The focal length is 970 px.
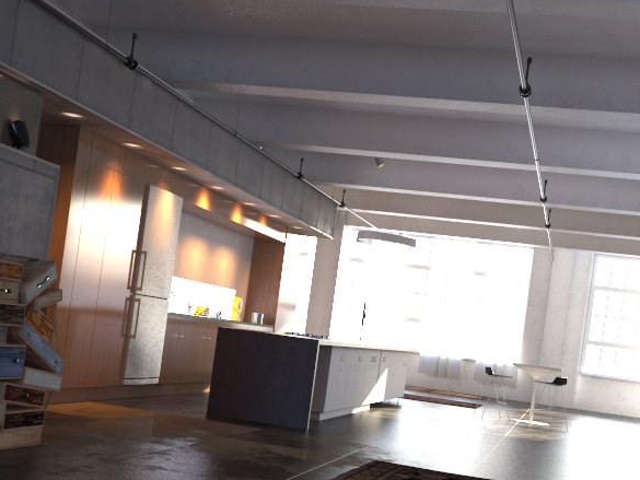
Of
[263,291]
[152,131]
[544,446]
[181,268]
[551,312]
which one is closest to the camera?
[152,131]

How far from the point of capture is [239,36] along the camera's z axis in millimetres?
10257

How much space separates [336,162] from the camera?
15910mm

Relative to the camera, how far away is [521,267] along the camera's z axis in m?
23.3

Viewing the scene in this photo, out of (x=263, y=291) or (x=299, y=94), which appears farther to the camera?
(x=263, y=291)

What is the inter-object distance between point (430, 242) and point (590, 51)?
49.2 feet

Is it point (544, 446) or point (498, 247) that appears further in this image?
point (498, 247)

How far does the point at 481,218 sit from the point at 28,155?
11.6m

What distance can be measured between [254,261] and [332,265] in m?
5.40

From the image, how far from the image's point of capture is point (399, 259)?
2405 centimetres

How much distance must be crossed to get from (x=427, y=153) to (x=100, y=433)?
630 cm

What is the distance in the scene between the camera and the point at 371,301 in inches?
948

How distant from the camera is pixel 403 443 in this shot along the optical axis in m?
9.99

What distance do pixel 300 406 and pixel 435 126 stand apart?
4.35 meters

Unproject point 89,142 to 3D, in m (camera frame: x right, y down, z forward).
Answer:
(-2.26, -0.95, 9.70)

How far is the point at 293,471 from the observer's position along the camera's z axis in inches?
277

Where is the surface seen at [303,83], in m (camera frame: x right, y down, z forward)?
(-0.16, -1.58, 10.02)

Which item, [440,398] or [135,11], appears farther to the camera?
[440,398]

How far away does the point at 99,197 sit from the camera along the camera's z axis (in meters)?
9.98

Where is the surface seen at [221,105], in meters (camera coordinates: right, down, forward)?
(-1.33, -1.80, 13.35)

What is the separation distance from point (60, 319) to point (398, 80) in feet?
13.3

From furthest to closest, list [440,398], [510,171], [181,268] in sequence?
[440,398], [510,171], [181,268]

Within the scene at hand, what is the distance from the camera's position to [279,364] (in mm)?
10296
